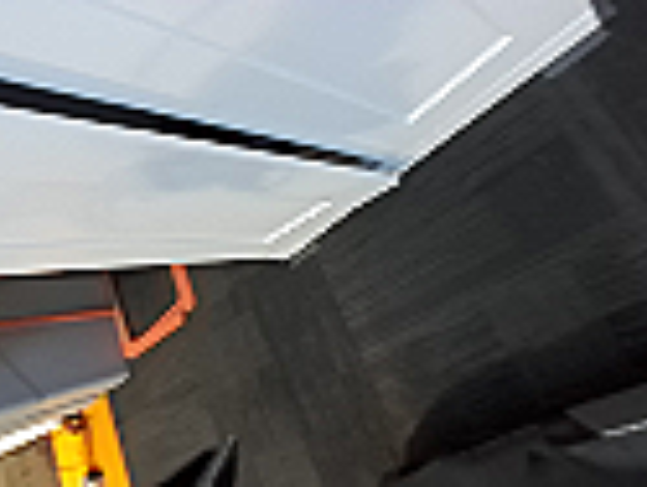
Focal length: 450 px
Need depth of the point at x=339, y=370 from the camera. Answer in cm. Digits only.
110.3
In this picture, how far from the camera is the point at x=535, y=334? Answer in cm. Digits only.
83.5
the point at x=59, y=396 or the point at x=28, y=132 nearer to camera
point at x=28, y=132
